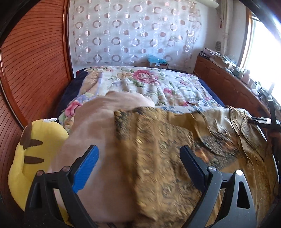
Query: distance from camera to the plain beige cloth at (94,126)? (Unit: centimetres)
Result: It's 16.2 cm away.
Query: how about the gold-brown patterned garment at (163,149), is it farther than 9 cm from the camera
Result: yes
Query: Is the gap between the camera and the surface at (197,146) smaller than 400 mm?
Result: yes
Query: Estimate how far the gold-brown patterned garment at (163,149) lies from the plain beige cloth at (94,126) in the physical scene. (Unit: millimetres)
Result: Roughly 116 mm in a straight line.
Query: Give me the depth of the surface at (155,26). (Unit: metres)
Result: Depth: 1.292 m.
